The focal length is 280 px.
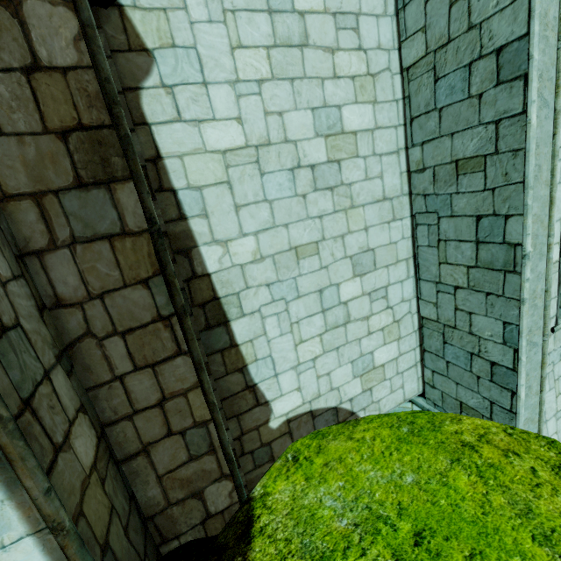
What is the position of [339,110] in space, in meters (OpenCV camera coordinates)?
(0.77, -2.21, 3.65)

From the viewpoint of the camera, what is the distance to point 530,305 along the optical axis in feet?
11.1

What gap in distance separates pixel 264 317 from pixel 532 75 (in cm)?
373

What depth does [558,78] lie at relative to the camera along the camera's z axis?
9.26ft

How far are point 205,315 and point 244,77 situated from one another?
275 centimetres

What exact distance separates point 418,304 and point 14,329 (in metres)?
5.11

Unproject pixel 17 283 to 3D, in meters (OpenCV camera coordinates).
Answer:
(-1.77, 0.02, 1.88)

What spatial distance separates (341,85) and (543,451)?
13.3 feet

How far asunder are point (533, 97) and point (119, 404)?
486cm

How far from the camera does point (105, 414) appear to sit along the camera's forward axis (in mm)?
2502

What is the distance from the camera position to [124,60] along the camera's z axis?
2686 mm

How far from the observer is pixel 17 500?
146 cm

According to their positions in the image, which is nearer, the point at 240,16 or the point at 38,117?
the point at 38,117

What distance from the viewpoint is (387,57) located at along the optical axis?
380 cm

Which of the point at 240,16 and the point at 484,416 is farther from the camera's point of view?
the point at 484,416

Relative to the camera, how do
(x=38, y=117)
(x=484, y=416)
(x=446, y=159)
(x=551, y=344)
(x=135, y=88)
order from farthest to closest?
(x=551, y=344) > (x=484, y=416) > (x=446, y=159) > (x=135, y=88) > (x=38, y=117)

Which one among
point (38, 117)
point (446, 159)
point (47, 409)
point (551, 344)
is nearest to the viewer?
point (47, 409)

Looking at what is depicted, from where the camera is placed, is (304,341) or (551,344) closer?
(304,341)

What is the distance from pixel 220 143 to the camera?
315 centimetres

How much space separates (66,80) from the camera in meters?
2.01

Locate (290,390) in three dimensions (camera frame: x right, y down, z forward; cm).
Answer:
(15, 161, 411)

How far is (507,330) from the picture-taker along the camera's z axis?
138 inches

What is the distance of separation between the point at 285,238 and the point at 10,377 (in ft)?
9.30
